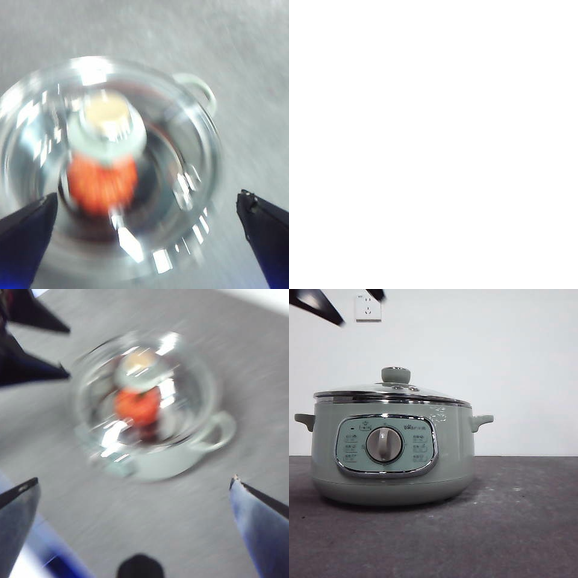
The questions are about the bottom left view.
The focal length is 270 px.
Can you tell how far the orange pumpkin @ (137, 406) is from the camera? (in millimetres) roughly 465 millimetres
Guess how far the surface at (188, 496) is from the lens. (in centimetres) roughly 49 centimetres
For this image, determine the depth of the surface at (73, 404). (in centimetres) roughly 45 centimetres
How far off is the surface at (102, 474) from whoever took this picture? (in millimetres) roughly 521 millimetres
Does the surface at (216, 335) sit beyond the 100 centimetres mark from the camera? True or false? false
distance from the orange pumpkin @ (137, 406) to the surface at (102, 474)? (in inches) roughly 6 inches
